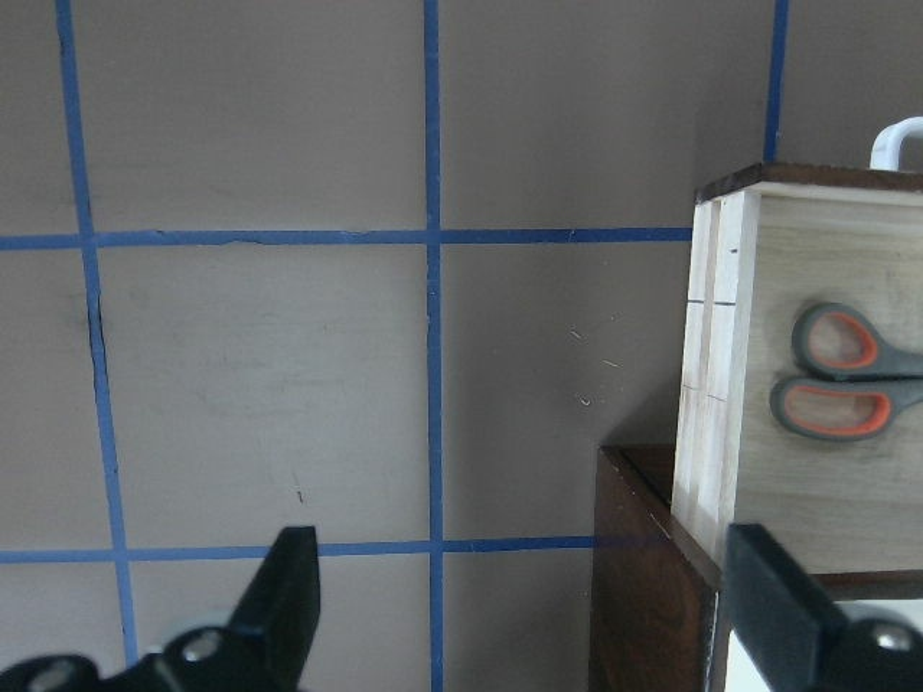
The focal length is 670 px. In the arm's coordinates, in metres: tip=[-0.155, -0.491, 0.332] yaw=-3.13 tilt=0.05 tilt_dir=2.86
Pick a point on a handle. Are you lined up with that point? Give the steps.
Handle: pixel (838, 411)
Where the gripper would land: (462, 372)
Offset right in the image ≈ 0.213 m
Offset up in the image ≈ -0.008 m
Image right, in the arm's axes = (cos(yaw), sin(yaw)) = (cos(-3.13), sin(-3.13)) = (-1.000, -0.012)
Image up, in the arm's axes = (-sin(yaw), cos(yaw)) = (0.012, -1.000)
Move = offset right · image right + offset up · image up = 0.213 · (-1.000, -0.012) + (-0.008) · (0.012, -1.000) = (-0.213, 0.005) m
Goal = tip + move = (-0.155, -0.491) + (-0.213, 0.005) = (-0.368, -0.486) m
Length of the move = √((-0.213)² + 0.005²) = 0.213 m
Lined up (within 0.02 m)? 0.213 ≥ 0.02, so no
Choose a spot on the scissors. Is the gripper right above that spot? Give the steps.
Scissors: pixel (867, 381)
Where the gripper would land: (462, 372)
Offset right in the image ≈ 0.230 m
Offset up in the image ≈ 0.009 m
Image right, in the arm's axes = (cos(yaw), sin(yaw)) = (cos(-3.13), sin(-3.13)) = (-1.000, -0.012)
Image up, in the arm's axes = (-sin(yaw), cos(yaw)) = (0.012, -1.000)
Move = offset right · image right + offset up · image up = 0.230 · (-1.000, -0.012) + 0.009 · (0.012, -1.000) = (-0.230, -0.012) m
Goal = tip + move = (-0.155, -0.491) + (-0.230, -0.012) = (-0.385, -0.503) m
Length of the move = √((-0.230)² + (-0.012)²) = 0.230 m
Lined up (within 0.02 m)? 0.230 ≥ 0.02, so no
